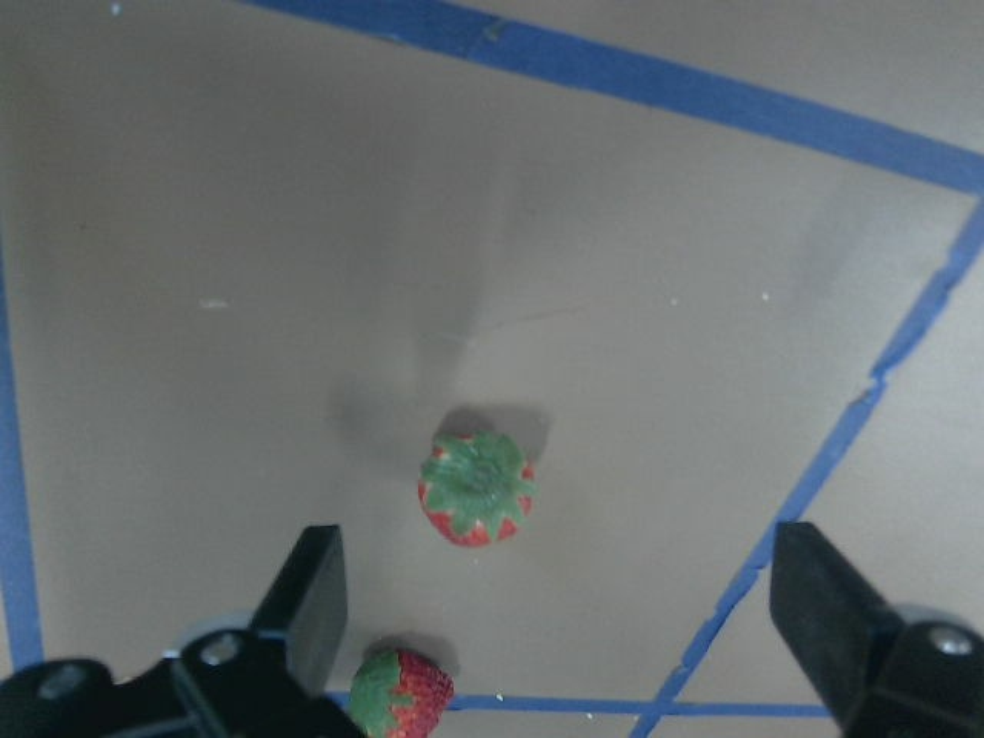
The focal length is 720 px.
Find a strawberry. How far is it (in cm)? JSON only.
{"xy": [402, 695], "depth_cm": 24.0}
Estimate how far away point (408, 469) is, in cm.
21.1
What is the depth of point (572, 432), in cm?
21.2
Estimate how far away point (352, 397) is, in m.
0.194
